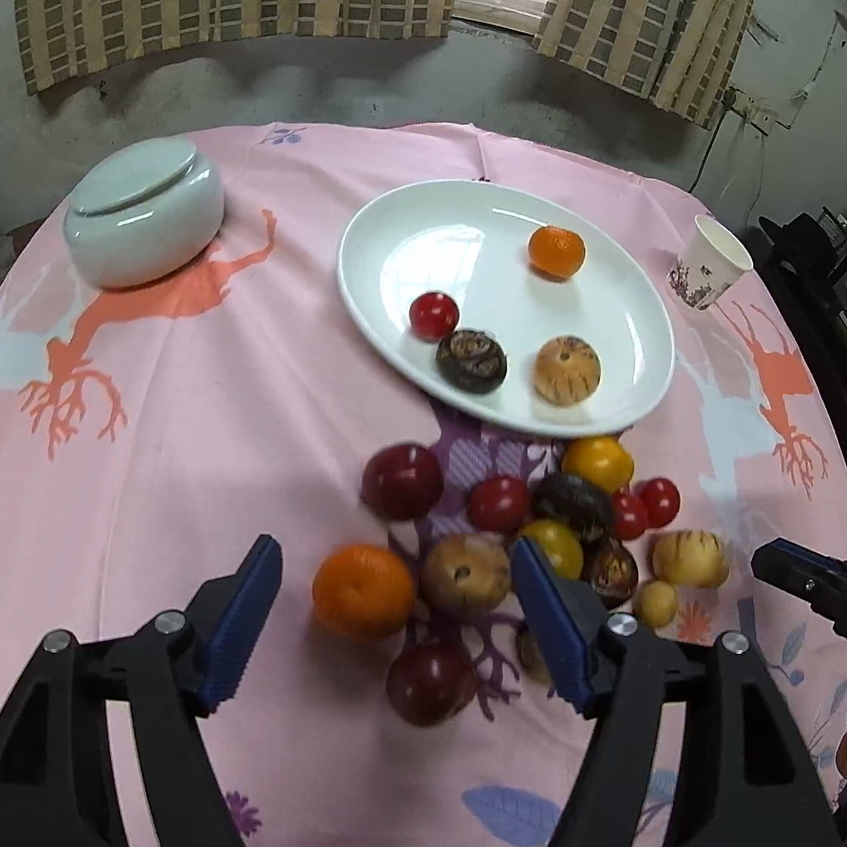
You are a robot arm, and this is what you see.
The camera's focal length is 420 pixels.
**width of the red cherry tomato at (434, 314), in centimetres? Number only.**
3.1

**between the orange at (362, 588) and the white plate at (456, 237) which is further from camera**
white plate

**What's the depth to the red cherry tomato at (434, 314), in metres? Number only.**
0.242

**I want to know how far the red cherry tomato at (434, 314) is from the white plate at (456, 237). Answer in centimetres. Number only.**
12.0

